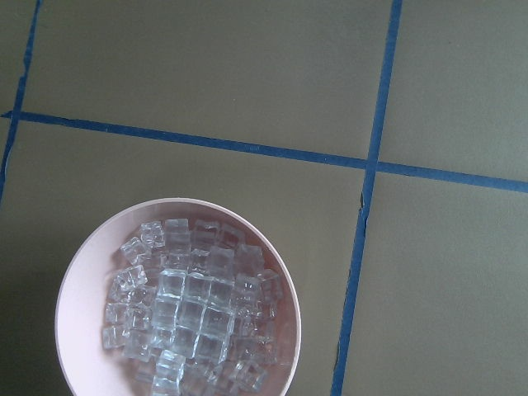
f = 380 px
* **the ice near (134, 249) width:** 2.1 cm
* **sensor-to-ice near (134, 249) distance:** 35.8 cm
